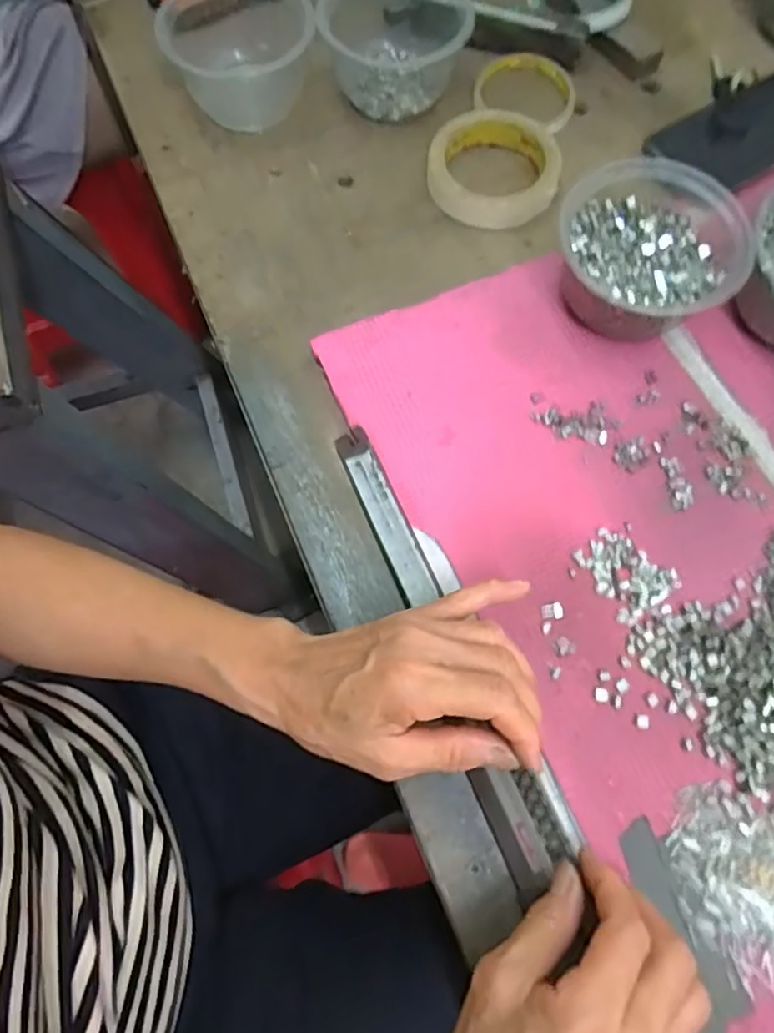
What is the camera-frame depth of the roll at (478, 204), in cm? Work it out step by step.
Edge pixels: (426, 170), (561, 170)
Physical size across the line of sight ≈ 10.4 cm
Size in the image = 561 − 426 = 135 px
Focal length ≈ 620 px
Depth = focal length × physical size / size in the image = 620 × 10.4 / 135 = 47.8 cm
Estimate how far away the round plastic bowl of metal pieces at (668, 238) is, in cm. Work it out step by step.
Edge pixels: (559, 245), (753, 245)
Physical size across the line of sight ≈ 12.7 cm
Size in the image = 753 − 559 = 194 px
Depth = focal length × physical size / size in the image = 620 × 12.7 / 194 = 40.6 cm
